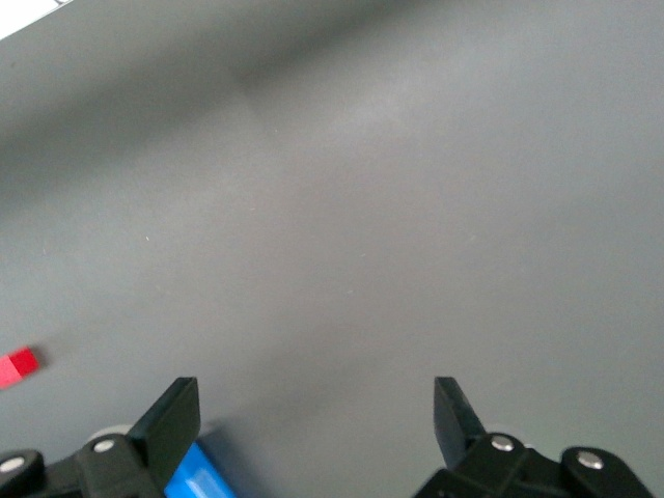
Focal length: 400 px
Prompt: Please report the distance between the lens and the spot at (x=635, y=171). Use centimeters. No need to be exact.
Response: 55 cm.

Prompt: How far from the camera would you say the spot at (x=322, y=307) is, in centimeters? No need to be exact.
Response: Roughly 58 cm from the viewpoint.

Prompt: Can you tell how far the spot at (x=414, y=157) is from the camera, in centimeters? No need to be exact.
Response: 55 cm from the camera.

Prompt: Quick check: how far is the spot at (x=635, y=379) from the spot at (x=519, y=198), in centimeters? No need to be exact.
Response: It's about 34 cm.

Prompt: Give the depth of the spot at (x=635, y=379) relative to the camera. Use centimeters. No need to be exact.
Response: Approximately 60 cm.

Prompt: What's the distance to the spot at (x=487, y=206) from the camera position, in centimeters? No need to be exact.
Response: Depth: 56 cm.

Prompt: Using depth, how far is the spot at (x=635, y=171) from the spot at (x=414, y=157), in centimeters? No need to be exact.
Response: It's about 31 cm.

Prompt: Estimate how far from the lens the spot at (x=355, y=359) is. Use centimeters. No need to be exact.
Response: 60 cm from the camera.

